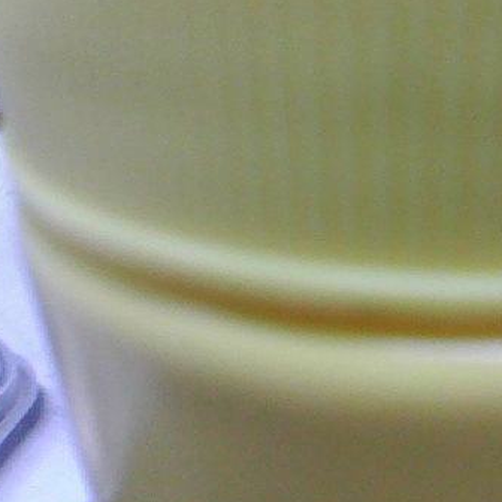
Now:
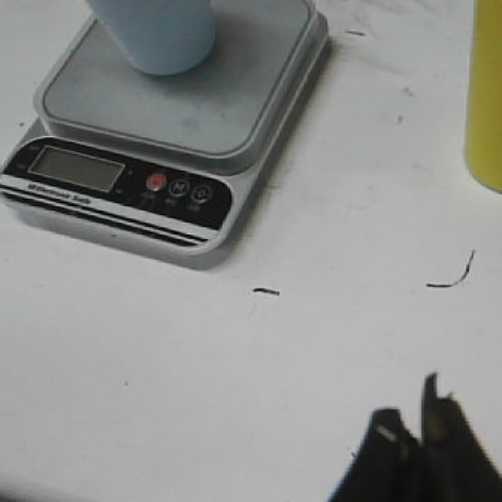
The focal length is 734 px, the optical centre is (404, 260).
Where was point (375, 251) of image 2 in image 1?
out of view
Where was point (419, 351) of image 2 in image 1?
out of view
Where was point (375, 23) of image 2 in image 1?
hidden
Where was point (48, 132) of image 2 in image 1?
out of view
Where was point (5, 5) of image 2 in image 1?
out of view
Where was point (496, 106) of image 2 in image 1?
out of view
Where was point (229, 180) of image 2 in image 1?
out of view
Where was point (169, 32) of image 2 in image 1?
out of view
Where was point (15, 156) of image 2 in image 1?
out of view
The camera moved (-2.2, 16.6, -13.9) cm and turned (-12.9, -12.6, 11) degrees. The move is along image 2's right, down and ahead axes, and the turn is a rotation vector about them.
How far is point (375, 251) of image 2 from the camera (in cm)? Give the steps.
In image 1: out of view, so can't triangulate
Estimated depth ≈ 43.2 cm
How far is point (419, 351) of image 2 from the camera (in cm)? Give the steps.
In image 1: out of view, so can't triangulate
Estimated depth ≈ 39.9 cm
